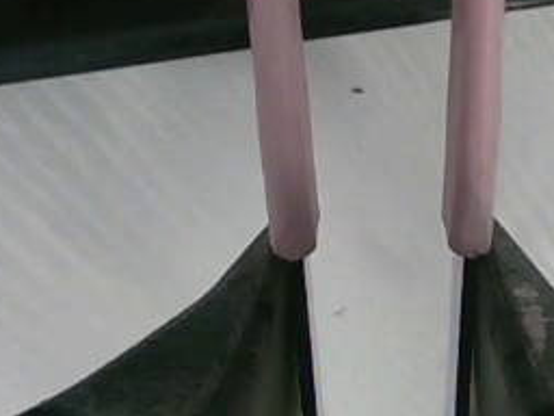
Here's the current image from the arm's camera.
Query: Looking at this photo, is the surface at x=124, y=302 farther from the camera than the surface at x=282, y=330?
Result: Yes.
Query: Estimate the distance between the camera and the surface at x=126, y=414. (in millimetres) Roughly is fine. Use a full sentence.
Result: From the lens, the surface at x=126, y=414 is about 76 mm away.
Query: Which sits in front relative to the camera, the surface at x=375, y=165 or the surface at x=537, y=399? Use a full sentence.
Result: Between the surface at x=375, y=165 and the surface at x=537, y=399, the one that comes first in depth is the surface at x=537, y=399.
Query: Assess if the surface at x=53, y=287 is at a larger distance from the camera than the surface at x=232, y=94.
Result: Yes.
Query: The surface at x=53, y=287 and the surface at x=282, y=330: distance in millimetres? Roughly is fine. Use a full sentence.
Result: Measured in 3D, the distance from the surface at x=53, y=287 to the surface at x=282, y=330 is 113 mm.
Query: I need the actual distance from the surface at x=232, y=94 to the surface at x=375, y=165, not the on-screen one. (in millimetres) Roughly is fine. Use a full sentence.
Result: The estimated distance from the surface at x=375, y=165 to the surface at x=232, y=94 is 33 mm.
